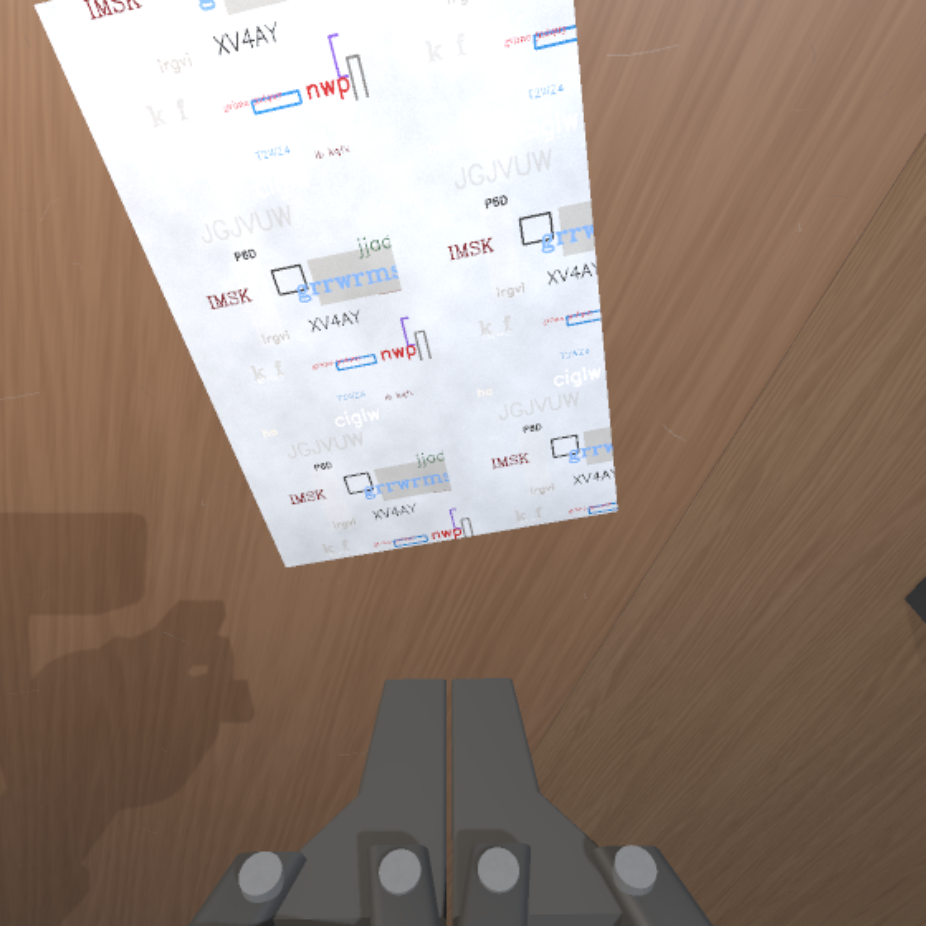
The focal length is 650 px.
Prompt: Sideways adjustment for point (x=245, y=85)? Answer in a sentence.
Response: Centering the tool tip on point (x=245, y=85) calls for a sideways translation of 0.084 meters left.

Prompt: Where does the sheet of paper at (x=367, y=250) sit, left or right, with respect to the gripper? Answer in a sentence.
Response: To line up with the sheet of paper at (x=367, y=250), the gripper must shift left.

Prompt: How far am I from point (x=331, y=354), measured at the fingertips? Answer in a sentence.
Response: Point (x=331, y=354) lies roughly 0.263 meters from the fingertips.

Prompt: How far left or right should I steer the arm to line up with point (x=708, y=452)? Answer in a sentence.
Response: The left-right offset of point (x=708, y=452) with respect to the end effector is 0.149 meters right.

Prompt: Point (x=245, y=85): does the gripper go up or down in its camera picture to point straight at it? Answer in a sentence.
Response: Aiming the end effector at point (x=245, y=85) requires, in the camera image, a move up.

Prompt: I need the approach-axis distance from the fingertips to the sheet of paper at (x=367, y=250). Answer in a sentence.
Response: The sheet of paper at (x=367, y=250) lies ahead of the gripper tips, along the gripper axis, by 0.251 meters.

Prompt: How far above or below the gripper's pointing line does the sheet of paper at (x=367, y=250) sit in the in-hand camera? Answer in a sentence.
Response: From the hand camera's perspective, the sheet of paper at (x=367, y=250) is offset from the gripper centerline by 0.010 meters up.

